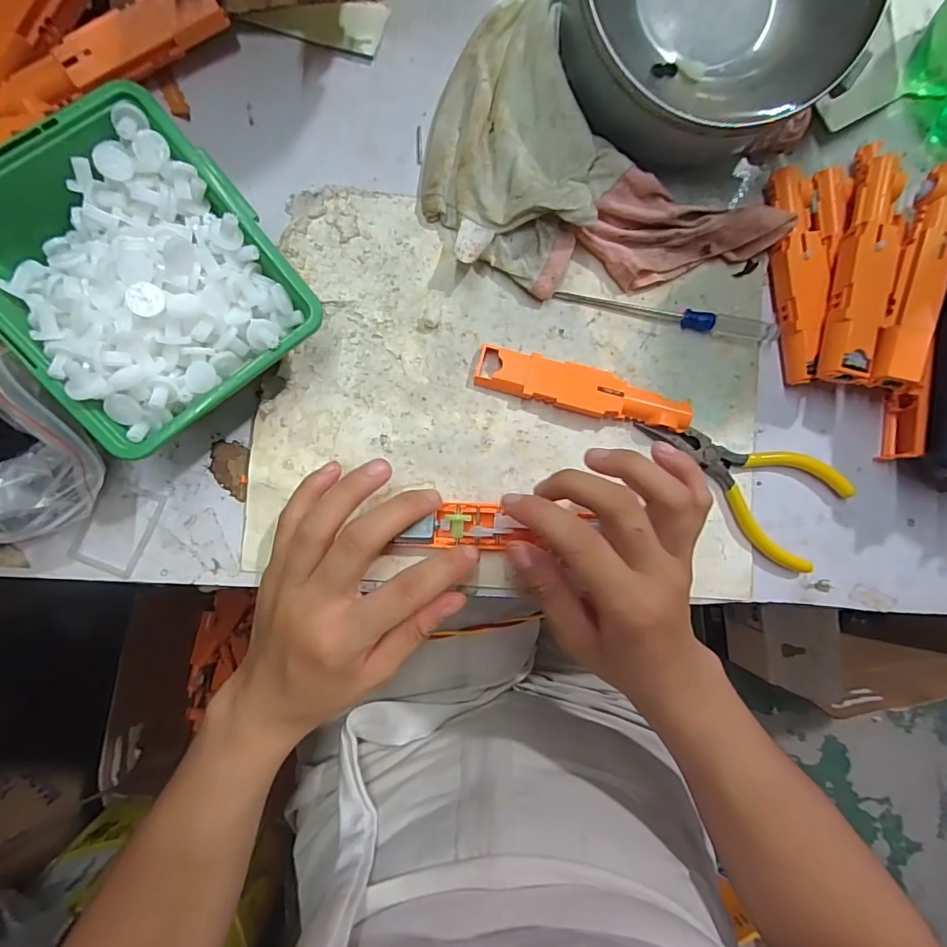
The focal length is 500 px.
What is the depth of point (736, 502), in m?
0.275
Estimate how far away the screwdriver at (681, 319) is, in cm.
28.2
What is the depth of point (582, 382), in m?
0.266
